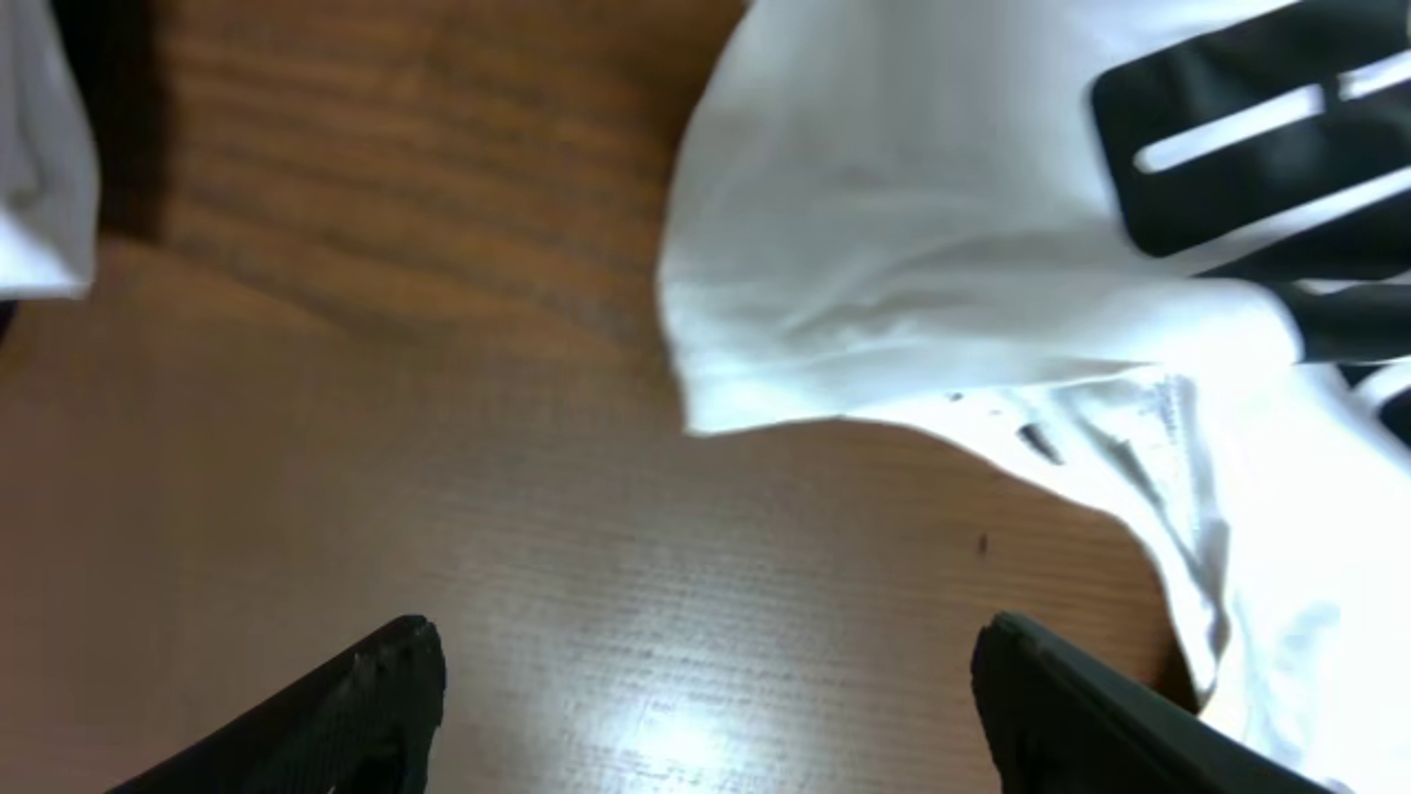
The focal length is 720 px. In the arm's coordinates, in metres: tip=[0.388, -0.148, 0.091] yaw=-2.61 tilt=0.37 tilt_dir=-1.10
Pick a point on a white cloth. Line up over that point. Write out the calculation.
White cloth: at (47, 144)
Going straight down, the gripper lands at: (698, 489)
Error right in the image ≈ -0.140 m
Error up in the image ≈ 0.081 m
Image right, in the arm's axes = (cos(yaw), sin(yaw)) = (cos(-2.61), sin(-2.61)) = (-0.862, -0.507)
Image up, in the arm's axes = (-sin(yaw), cos(yaw)) = (0.507, -0.862)
Move = error right · image right + error up · image up = -0.140 · (-0.862, -0.507) + 0.081 · (0.507, -0.862) = (0.162, 0.001) m
Goal = tip + move = (0.388, -0.148) + (0.162, 0.001) = (0.550, -0.147) m
Length of the move = √(0.162² + 0.001²) = 0.162 m
Lined up before the move (within 0.02 m)? 0.162 ≥ 0.02, so no
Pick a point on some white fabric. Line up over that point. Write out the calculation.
White fabric: at (909, 283)
Going straight down, the gripper lands at: (698, 489)
Error right in the image ≈ 0.054 m
Error up in the image ≈ 0.056 m
Image right, in the arm's axes = (cos(yaw), sin(yaw)) = (cos(-2.61), sin(-2.61)) = (-0.862, -0.507)
Image up, in the arm's axes = (-sin(yaw), cos(yaw)) = (0.507, -0.862)
Move = error right · image right + error up · image up = 0.054 · (-0.862, -0.507) + 0.056 · (0.507, -0.862) = (-0.018, -0.076) m
Goal = tip + move = (0.388, -0.148) + (-0.018, -0.076) = (0.370, -0.224) m
Length of the move = √((-0.018)² + (-0.076)²) = 0.078 m
Lined up before the move (within 0.02 m)? 0.078 ≥ 0.02, so no
